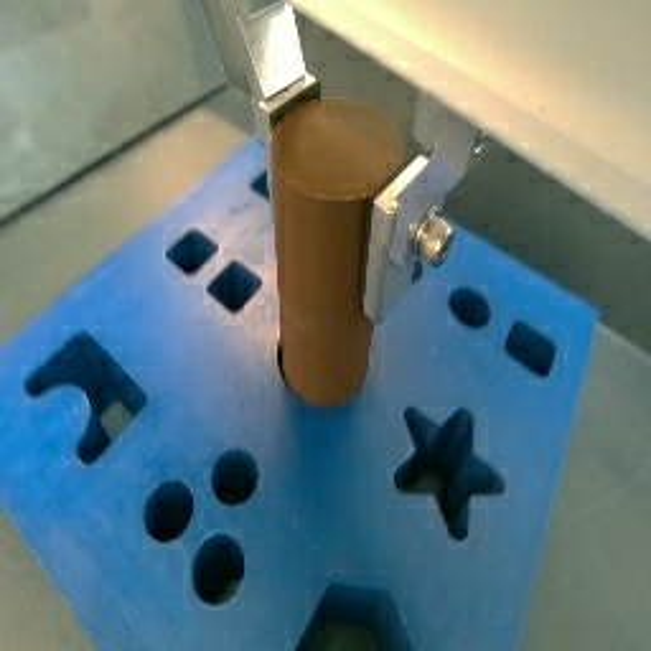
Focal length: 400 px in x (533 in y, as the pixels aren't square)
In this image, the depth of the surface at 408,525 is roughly 15 centimeters.
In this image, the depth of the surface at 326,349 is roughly 15 centimeters.
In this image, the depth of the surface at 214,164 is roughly 34 centimeters.
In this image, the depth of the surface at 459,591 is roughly 14 centimeters.
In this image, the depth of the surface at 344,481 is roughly 16 centimeters.
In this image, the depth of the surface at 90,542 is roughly 14 centimeters.
